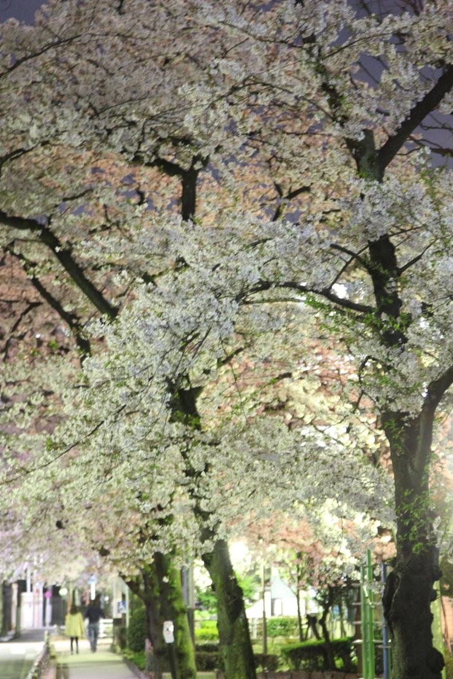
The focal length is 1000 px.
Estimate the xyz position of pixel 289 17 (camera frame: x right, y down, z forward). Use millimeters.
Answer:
(632, -3208, 9993)

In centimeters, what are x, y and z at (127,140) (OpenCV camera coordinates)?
(-137, -274, 1385)

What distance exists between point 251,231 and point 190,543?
5.44 m

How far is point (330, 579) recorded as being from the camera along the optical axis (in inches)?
1017

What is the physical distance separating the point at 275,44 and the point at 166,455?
5358 mm

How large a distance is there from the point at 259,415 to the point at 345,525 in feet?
23.2

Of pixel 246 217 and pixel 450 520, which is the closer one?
pixel 246 217

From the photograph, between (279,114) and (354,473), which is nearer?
(354,473)

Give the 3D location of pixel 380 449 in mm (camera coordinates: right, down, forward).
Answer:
(2518, 1793, 16373)

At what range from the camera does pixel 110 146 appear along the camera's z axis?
45.4 ft

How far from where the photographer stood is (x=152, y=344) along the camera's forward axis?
8.15 m

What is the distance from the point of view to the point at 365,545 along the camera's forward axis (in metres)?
13.5

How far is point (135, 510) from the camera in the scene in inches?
809

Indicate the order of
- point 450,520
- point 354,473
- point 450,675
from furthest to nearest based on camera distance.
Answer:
point 450,675, point 450,520, point 354,473

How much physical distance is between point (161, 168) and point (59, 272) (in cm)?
305

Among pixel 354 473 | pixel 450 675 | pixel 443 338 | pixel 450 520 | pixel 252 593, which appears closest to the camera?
pixel 443 338

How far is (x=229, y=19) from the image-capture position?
10.1 m

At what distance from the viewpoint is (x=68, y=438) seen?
441 inches

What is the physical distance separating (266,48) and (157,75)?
160 inches

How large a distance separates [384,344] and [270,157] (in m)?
7.53

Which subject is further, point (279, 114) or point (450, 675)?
point (450, 675)

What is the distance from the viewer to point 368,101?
10164 millimetres

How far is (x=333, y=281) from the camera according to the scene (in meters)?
9.00
